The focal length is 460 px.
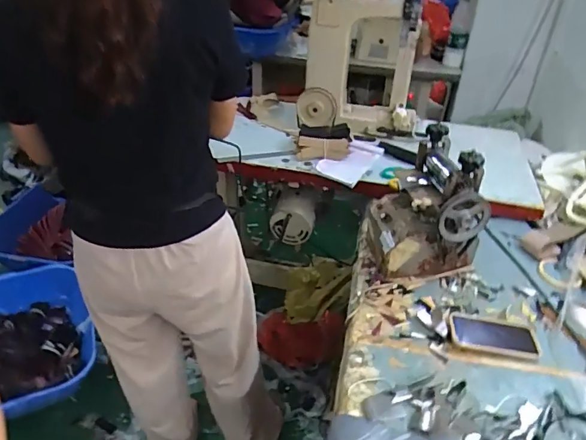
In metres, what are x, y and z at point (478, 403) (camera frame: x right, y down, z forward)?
(0.305, 0.301, 0.755)

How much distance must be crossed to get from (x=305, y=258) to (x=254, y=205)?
1.788 ft

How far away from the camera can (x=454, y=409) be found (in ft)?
2.453

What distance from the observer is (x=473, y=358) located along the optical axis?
82.7cm

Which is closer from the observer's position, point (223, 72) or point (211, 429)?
point (223, 72)

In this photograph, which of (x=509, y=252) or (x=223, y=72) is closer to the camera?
(x=223, y=72)

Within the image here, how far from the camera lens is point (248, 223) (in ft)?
7.555

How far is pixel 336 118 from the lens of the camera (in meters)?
1.322

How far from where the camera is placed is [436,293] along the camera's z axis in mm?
946

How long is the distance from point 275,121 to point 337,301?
61.7 centimetres

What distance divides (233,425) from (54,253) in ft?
3.630

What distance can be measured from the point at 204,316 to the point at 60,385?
728mm

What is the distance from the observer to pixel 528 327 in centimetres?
86.1

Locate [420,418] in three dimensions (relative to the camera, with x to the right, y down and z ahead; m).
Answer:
(0.204, 0.317, 0.735)

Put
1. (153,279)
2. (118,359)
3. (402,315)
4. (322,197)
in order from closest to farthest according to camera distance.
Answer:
(153,279)
(402,315)
(118,359)
(322,197)

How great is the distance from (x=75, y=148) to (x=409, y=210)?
25.32 inches

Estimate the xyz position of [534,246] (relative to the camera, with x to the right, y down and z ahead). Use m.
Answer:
(0.539, 0.059, 1.025)

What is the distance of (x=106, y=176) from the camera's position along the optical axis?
71.3cm

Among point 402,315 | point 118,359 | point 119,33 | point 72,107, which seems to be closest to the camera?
point 119,33

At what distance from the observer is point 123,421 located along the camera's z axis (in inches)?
57.56

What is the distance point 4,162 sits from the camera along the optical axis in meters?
2.122

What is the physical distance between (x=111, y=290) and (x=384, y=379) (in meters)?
0.521

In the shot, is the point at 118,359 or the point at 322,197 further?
the point at 322,197
